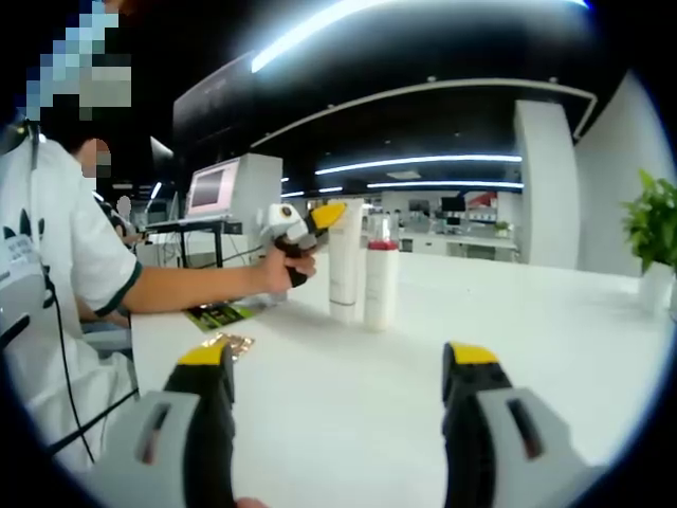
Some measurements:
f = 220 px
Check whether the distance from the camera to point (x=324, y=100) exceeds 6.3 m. No.
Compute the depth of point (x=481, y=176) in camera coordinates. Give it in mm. 4170 mm.
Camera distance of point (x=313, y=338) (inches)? 11 in.
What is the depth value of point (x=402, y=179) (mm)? 4970 mm.
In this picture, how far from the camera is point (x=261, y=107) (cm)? 278 cm.
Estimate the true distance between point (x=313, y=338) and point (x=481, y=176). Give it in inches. 216 in.
